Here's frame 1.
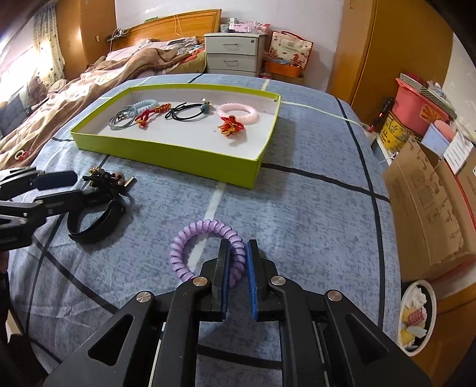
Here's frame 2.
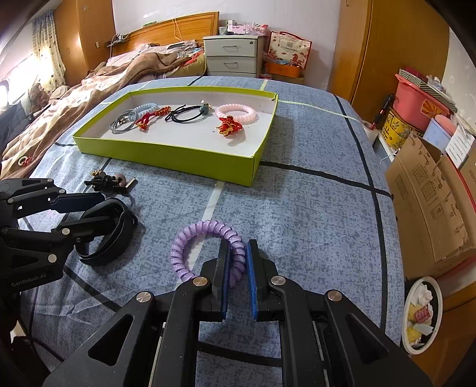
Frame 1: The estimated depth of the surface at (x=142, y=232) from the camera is 13.1 cm.
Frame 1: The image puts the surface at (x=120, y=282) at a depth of 10.4 cm.
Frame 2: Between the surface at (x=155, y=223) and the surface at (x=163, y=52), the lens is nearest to the surface at (x=155, y=223).
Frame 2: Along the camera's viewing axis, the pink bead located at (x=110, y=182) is 13.8 cm out.
